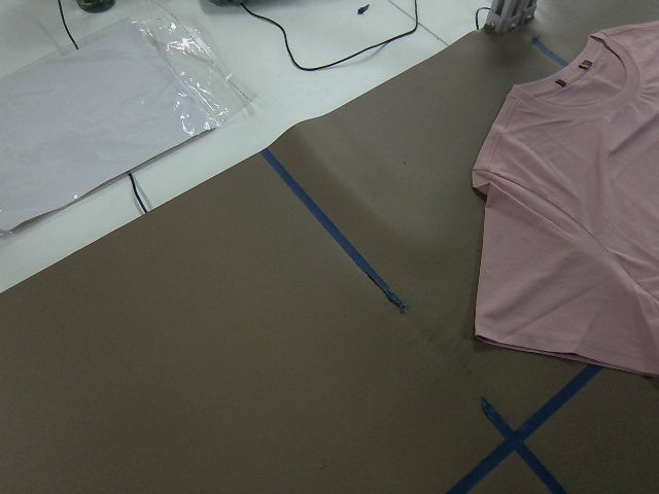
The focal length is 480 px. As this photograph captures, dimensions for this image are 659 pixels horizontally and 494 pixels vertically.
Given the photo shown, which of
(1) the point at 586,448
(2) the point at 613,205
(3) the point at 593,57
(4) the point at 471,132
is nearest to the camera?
(1) the point at 586,448

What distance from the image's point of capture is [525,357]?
44.1cm

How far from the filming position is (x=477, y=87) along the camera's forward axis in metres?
0.610

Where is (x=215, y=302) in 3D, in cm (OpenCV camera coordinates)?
(-11.3, 5.2, 47.3)

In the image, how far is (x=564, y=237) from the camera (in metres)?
0.500

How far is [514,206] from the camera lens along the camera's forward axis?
520 millimetres

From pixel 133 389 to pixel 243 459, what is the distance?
12.0cm

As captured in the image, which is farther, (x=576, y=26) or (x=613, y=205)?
(x=576, y=26)

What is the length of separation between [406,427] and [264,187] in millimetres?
292

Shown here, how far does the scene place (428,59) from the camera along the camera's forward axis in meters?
0.637

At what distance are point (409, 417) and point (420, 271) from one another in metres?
0.144

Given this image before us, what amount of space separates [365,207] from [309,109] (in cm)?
28.6

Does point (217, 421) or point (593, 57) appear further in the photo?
point (593, 57)

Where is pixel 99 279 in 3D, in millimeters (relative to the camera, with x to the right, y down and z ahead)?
(-235, 30, 487)

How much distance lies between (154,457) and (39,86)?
64.4 centimetres

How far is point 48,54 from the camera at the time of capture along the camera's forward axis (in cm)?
80.5

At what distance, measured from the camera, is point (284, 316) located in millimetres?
464

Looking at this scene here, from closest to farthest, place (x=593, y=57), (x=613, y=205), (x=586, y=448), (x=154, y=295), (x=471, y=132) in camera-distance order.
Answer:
(x=586, y=448)
(x=154, y=295)
(x=613, y=205)
(x=471, y=132)
(x=593, y=57)

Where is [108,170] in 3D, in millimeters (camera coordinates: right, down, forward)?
(-316, -114, 683)

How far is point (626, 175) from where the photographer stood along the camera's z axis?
53.9 centimetres

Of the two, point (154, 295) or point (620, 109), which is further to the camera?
point (620, 109)

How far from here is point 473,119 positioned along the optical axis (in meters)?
0.584

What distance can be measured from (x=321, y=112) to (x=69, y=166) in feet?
1.234
